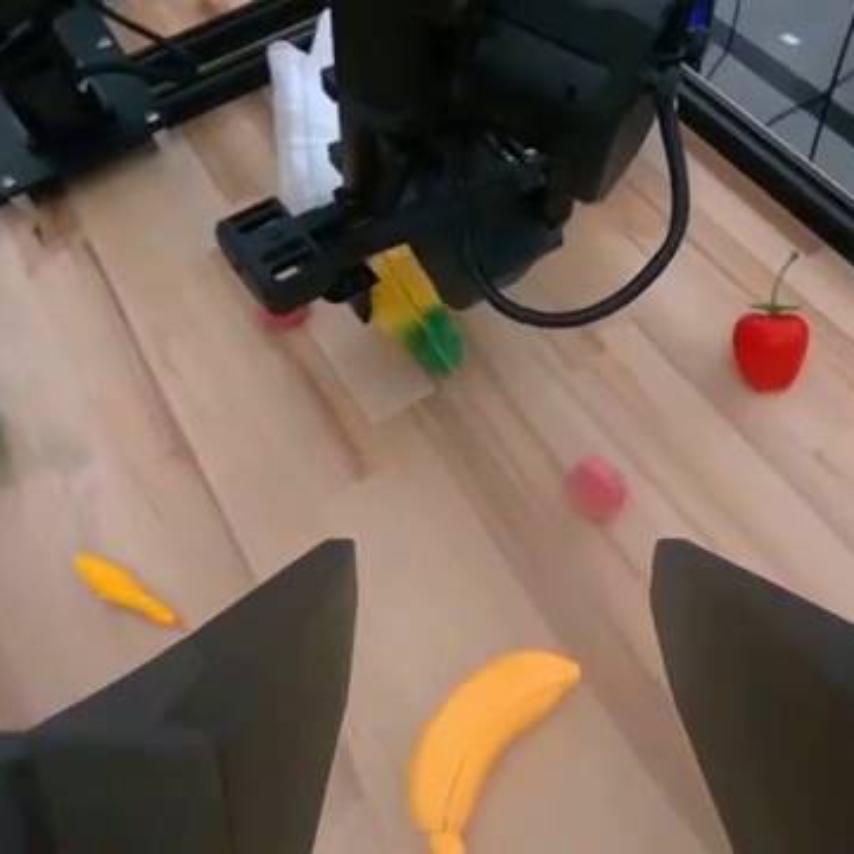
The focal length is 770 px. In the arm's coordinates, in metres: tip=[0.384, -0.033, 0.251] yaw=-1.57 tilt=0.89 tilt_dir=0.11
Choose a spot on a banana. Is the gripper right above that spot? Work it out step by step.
Banana: at (513, 689)
Going straight down, the gripper lands at: (544, 772)
Error right in the picture: about -0.011 m
Error up in the picture: about 0.031 m
Picture right, in the arm's axes = (cos(yaw), sin(yaw)) = (cos(-1.57), sin(-1.57)) = (0.001, -1.000)
Picture up, in the arm's axes = (-sin(yaw), cos(yaw)) = (1.000, 0.001)
Move = error right * picture right + error up * picture up = -0.011 * (0.001, -1.000) + 0.031 * (1.000, 0.001) = (0.031, 0.011) m
Goal = tip + move = (0.384, -0.033) + (0.031, 0.011) = (0.415, -0.022) m
Length of the move = sqrt(0.031^2 + 0.011^2) = 0.033 m
Lined up (within 0.02 m)? 0.033 >= 0.02, so no
